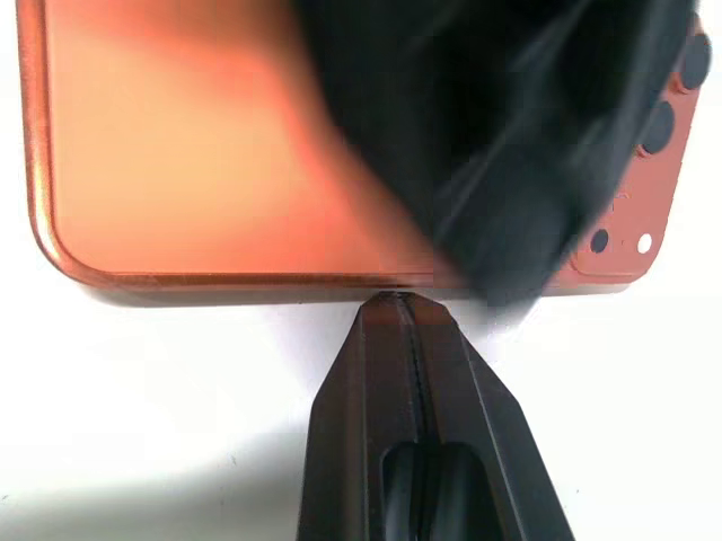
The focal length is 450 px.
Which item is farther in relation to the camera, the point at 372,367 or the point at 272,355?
the point at 272,355

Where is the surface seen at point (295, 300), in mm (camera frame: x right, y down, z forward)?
(-13, 7, 98)

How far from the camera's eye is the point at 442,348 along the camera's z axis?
0.070 m

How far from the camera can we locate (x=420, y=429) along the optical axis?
58 mm

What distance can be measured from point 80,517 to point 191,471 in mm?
20

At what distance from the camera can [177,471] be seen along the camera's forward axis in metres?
0.087

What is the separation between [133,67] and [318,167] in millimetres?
33

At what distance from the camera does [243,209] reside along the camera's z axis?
0.078m

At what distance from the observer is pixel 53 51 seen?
64 mm

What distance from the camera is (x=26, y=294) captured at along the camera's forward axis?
78mm

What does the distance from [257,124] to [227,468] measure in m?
0.068

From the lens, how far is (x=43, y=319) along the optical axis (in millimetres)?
80

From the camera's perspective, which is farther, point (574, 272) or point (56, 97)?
point (574, 272)

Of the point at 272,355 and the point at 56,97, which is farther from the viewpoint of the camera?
the point at 272,355

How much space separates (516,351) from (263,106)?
0.313 feet

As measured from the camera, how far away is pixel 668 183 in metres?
0.131

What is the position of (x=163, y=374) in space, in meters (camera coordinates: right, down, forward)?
(-0.038, 0.021, 0.088)

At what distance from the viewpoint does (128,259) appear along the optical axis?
70 mm

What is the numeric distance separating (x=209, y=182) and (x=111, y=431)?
0.051 meters

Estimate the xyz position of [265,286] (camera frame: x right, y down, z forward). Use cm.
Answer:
(-1.6, 0.3, 8.2)

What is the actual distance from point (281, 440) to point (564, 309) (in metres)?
0.096
